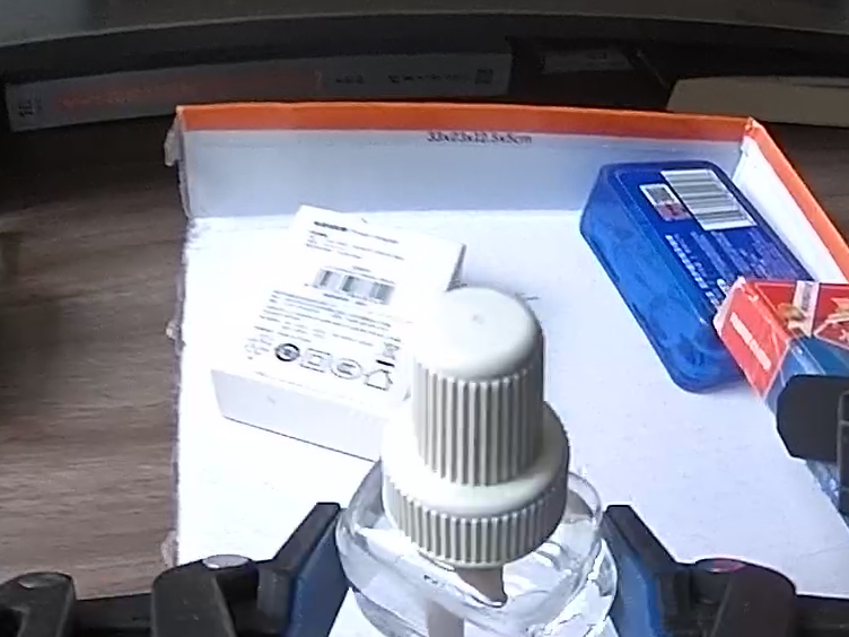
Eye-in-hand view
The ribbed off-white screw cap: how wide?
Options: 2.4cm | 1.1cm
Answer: 2.4cm
